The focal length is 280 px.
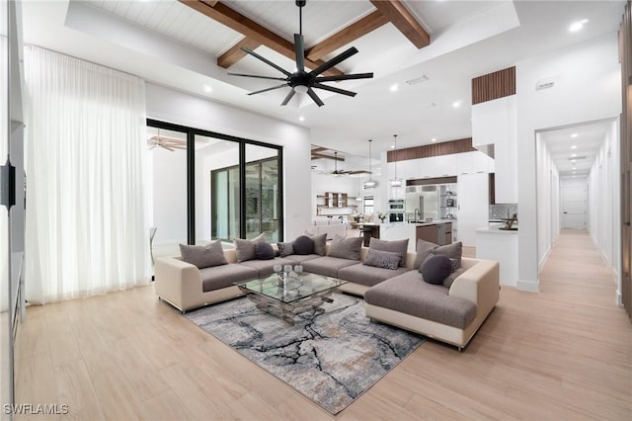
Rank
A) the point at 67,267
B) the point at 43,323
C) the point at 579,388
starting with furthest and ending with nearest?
the point at 67,267 → the point at 43,323 → the point at 579,388

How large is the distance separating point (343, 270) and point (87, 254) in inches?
146

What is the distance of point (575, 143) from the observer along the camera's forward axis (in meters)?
6.91

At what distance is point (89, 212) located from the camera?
412cm

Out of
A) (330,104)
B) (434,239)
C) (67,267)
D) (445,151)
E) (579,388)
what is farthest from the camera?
(445,151)

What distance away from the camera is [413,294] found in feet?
9.20

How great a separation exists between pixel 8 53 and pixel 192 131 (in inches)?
183

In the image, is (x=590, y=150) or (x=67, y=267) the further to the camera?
(x=590, y=150)

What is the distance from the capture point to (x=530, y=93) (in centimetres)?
419

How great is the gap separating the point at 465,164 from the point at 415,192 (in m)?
1.70

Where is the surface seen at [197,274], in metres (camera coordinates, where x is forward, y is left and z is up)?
(3.49, 1.46, -0.79)

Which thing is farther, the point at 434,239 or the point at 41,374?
the point at 434,239

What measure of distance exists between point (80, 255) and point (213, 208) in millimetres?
2528

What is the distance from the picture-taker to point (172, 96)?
5078 millimetres

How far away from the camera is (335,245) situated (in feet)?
15.9

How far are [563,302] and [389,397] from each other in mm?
3259

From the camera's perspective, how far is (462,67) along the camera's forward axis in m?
4.29

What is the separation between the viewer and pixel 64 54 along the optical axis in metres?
3.93

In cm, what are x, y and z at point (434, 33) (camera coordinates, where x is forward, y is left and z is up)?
(396, -167, 249)

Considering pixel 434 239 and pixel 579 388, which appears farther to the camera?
pixel 434 239

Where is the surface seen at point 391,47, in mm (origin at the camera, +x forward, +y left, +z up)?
(4359, -1167, 2510)

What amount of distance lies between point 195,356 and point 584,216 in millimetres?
17365

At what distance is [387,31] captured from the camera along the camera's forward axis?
155 inches
